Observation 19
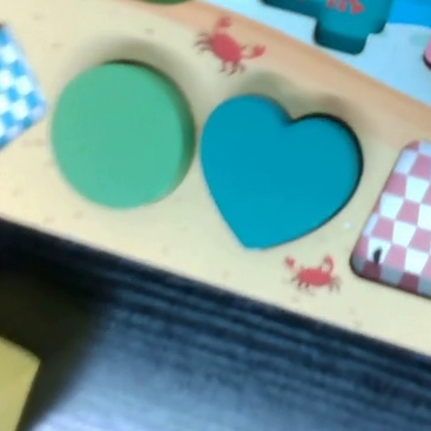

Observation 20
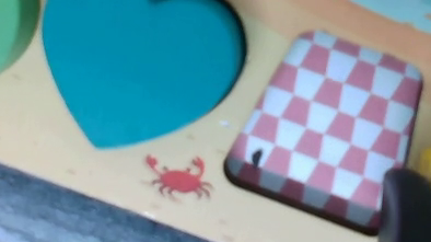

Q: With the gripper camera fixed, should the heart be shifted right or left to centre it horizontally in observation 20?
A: Right.
